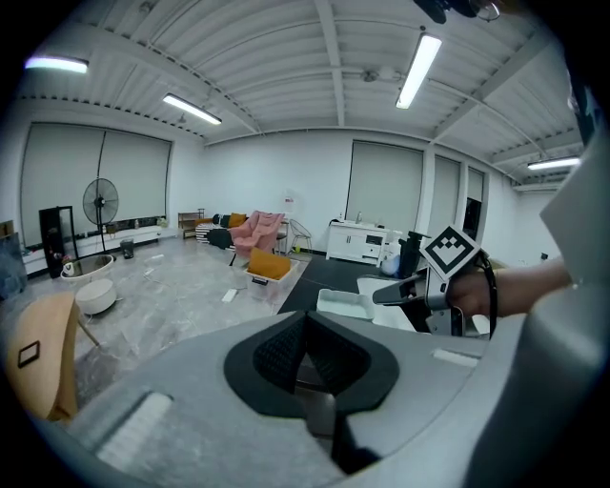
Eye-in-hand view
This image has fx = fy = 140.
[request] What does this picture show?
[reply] A fisheye view from a gripper in a large white-walled room with scattered furniture, where a person's arm reaches in from the right beside another gripper device with a black-and-white marker.
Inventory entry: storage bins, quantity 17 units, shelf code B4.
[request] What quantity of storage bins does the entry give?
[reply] 17 units
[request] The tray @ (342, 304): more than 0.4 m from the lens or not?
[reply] no
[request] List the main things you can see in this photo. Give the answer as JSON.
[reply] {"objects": ["standing fan", "pink armchair", "white cabinet", "plastic bin", "wooden table", "round white stool", "ceiling lights", "window blinds", "gripper", "black-and-white square marker", "arm"]}
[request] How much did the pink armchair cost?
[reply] The photo can't tell me that.
